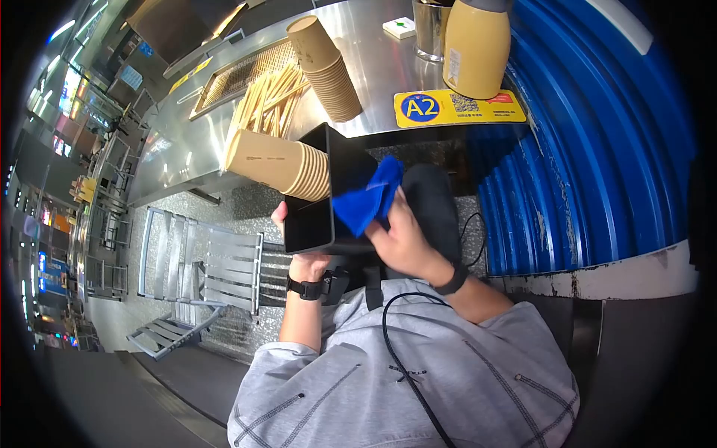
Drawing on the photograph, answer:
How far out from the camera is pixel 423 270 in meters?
0.288

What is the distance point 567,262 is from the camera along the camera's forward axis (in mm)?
286

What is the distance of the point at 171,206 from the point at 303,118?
1.732 meters

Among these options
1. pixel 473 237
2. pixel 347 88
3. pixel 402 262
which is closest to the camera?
pixel 402 262

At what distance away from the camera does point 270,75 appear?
1.768 ft

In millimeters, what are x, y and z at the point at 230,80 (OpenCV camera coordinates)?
(-498, -533, 711)

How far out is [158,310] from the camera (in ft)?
4.224

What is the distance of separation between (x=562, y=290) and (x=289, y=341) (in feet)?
1.774

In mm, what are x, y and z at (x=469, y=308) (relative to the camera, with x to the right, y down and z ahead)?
(182, 152, 309)

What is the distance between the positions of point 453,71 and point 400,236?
14.66 inches

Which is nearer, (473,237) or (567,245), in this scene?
(567,245)

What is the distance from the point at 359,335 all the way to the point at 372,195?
25.6 centimetres

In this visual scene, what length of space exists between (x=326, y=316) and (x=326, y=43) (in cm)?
52.2

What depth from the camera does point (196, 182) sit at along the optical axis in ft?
2.545

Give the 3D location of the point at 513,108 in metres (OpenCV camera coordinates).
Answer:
(0.360, -0.237, 0.388)

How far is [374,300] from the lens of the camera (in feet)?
1.438

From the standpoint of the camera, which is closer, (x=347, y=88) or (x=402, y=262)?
(x=402, y=262)

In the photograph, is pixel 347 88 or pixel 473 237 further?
pixel 473 237

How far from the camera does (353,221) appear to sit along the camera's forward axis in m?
0.261

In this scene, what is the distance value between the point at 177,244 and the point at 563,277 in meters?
1.169

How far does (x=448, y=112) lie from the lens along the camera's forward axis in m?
0.419

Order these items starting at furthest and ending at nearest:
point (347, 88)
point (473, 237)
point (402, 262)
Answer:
point (473, 237), point (347, 88), point (402, 262)

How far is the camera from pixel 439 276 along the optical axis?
294mm
